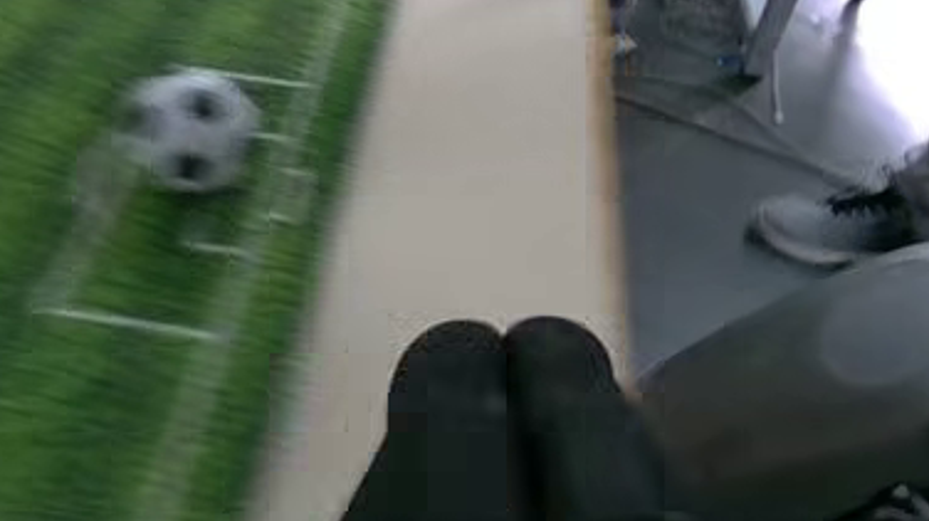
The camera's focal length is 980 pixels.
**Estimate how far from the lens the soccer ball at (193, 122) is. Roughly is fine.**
The soccer ball at (193, 122) sits about 19 centimeters away.

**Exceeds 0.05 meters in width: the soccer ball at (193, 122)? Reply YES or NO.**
NO

